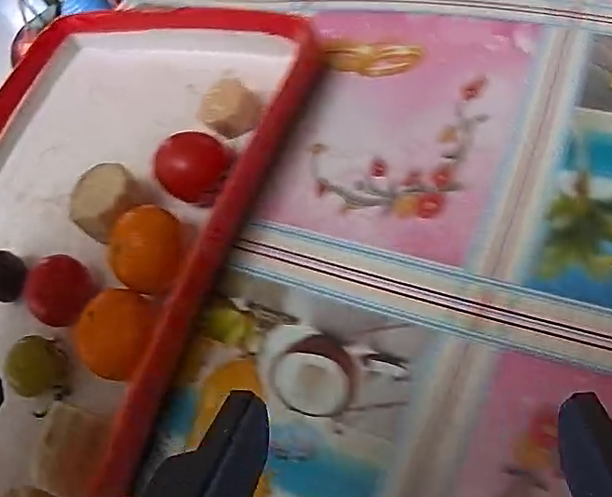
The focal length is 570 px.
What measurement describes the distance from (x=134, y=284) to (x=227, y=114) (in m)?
0.08

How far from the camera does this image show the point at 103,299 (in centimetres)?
21.3

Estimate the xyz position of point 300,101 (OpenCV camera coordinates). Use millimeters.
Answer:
(-4, -64, 247)

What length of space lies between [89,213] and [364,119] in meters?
0.12

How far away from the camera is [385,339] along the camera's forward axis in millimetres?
194

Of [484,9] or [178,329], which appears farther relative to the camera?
[484,9]

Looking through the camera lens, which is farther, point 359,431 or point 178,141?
point 178,141

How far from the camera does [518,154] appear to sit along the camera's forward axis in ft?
0.68

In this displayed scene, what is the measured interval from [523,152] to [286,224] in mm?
99

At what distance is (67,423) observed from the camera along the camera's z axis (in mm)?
194

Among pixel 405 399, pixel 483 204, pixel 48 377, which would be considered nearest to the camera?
pixel 405 399

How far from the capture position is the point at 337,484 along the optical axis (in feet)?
0.58

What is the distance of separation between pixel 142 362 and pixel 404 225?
0.11 metres

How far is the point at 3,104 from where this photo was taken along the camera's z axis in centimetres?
31.8

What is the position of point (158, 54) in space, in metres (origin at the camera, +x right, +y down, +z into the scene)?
(-0.089, -0.111, 0.314)

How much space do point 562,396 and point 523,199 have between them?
0.07m

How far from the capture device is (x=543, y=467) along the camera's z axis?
0.15 metres

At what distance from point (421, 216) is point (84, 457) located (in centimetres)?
15.7

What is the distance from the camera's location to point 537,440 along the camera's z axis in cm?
15.8

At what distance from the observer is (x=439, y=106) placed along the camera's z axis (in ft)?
0.76

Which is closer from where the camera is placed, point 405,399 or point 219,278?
point 405,399

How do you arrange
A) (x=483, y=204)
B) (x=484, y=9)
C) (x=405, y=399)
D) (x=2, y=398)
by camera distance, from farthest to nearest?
1. (x=484, y=9)
2. (x=483, y=204)
3. (x=405, y=399)
4. (x=2, y=398)

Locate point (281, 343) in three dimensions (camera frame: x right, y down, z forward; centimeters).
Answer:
(-0.9, 3.5, 20.9)
